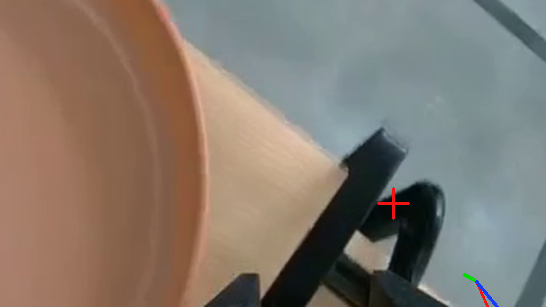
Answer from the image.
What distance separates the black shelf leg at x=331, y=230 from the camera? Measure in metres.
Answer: It's about 0.14 m away.
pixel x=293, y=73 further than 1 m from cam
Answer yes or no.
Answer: Yes.
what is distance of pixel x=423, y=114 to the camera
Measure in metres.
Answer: That's 1.45 m.
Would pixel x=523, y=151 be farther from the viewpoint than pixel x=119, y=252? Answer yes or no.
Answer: Yes.
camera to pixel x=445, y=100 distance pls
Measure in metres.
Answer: Around 1.49 m.
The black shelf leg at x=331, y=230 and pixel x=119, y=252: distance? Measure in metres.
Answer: Somewhere around 0.06 m.
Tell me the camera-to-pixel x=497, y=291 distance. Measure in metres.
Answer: Somewhere near 1.33 m.
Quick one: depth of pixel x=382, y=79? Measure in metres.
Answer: It's 1.45 m away.
